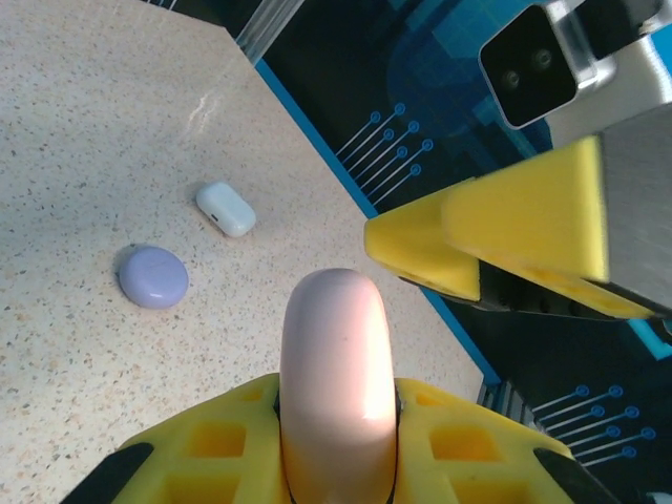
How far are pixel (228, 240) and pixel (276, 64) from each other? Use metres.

0.472m.

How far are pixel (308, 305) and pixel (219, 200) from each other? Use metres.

0.342m.

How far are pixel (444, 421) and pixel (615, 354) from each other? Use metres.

0.651m.

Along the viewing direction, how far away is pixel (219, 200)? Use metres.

0.392m.

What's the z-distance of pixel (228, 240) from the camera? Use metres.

0.398m.

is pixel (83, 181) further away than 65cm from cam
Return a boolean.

False

